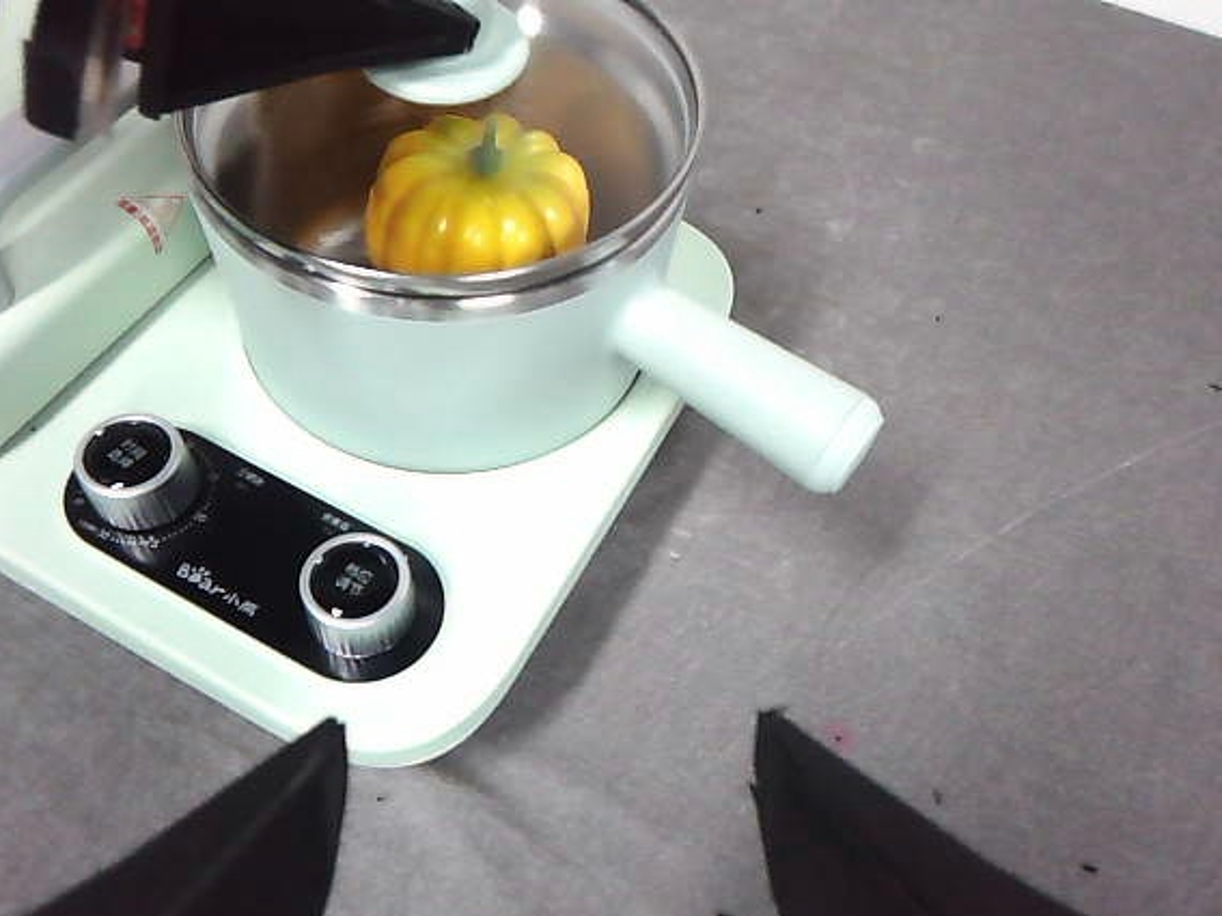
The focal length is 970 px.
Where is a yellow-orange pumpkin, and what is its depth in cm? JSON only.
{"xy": [481, 201], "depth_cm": 33.2}
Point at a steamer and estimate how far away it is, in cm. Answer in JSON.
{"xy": [449, 367], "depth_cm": 28.4}
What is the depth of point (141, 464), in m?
0.304
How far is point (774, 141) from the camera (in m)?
0.521
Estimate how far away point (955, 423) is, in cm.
42.8
